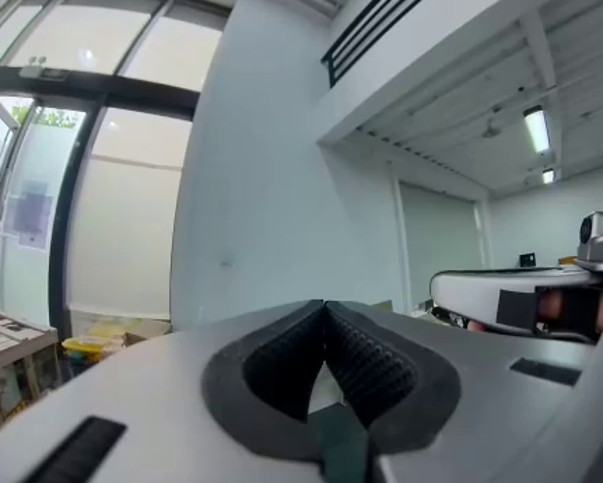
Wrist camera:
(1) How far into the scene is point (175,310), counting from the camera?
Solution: It's 1.29 m away.
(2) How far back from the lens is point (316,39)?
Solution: Roughly 2.04 m from the viewpoint.
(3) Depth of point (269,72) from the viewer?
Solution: It's about 1.69 m away.
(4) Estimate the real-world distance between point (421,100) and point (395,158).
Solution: I'd say 0.92 m.
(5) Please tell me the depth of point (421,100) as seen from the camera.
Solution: Depth: 1.49 m.
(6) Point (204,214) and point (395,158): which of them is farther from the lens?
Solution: Point (395,158), by depth.
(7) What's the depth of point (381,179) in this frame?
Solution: I'd say 2.31 m.
